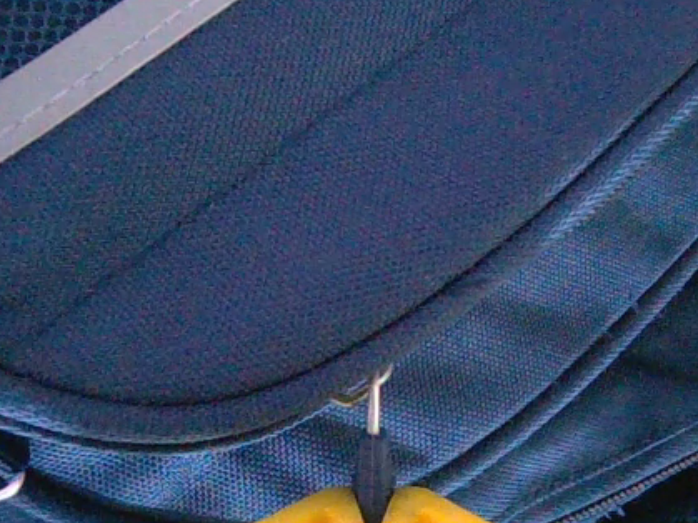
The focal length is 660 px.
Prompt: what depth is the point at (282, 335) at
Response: 0.110m

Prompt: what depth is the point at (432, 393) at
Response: 0.129m

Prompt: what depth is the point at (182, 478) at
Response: 0.119m

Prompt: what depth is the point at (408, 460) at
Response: 0.124m

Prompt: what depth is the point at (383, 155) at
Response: 0.119m

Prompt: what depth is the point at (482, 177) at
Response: 0.118m

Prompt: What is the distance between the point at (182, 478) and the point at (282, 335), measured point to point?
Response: 0.035m

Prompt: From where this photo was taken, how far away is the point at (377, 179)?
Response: 0.118m

